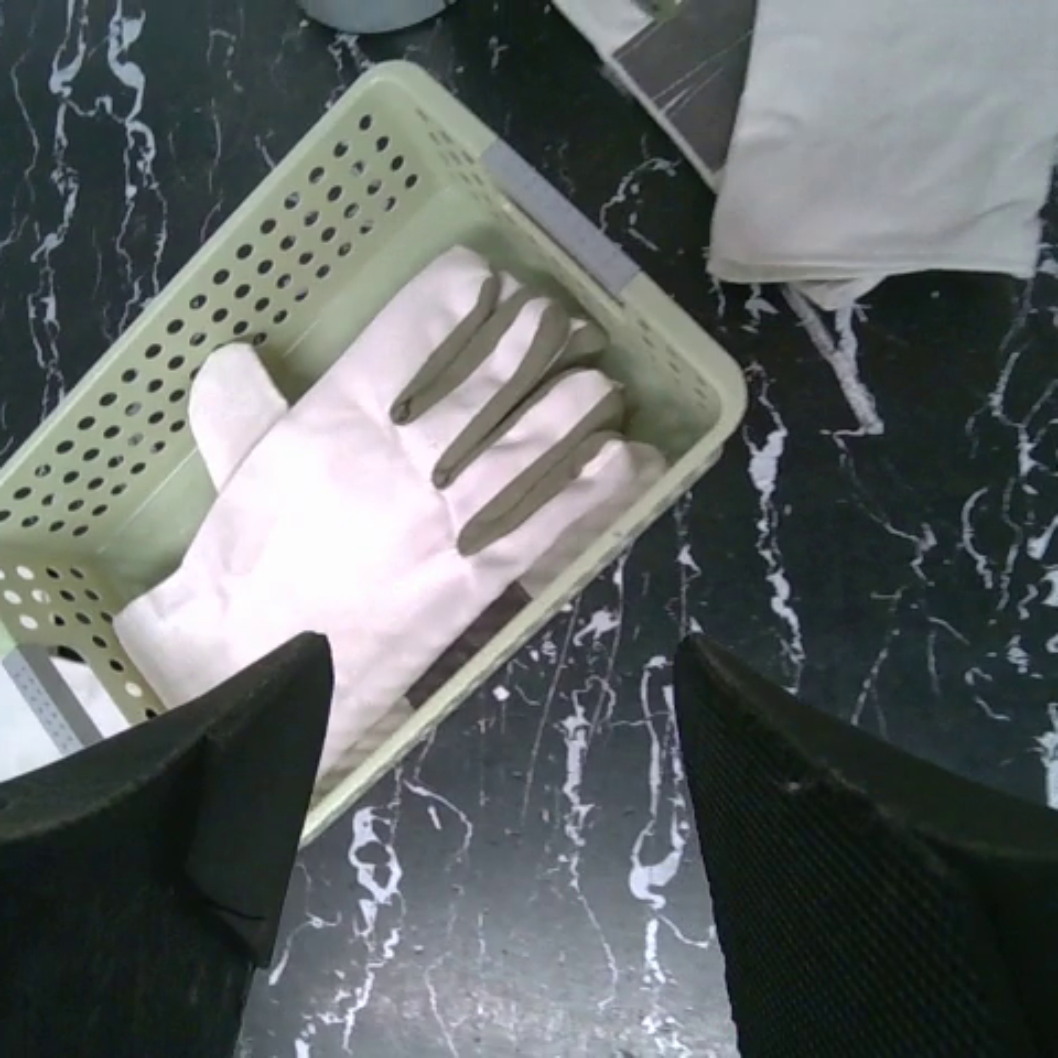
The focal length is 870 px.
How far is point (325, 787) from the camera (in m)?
0.38
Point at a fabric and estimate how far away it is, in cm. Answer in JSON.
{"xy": [331, 530], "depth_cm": 39.0}
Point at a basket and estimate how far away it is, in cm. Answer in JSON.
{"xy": [400, 177], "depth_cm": 39.5}
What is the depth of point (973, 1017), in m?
0.06
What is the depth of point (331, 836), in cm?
40.6
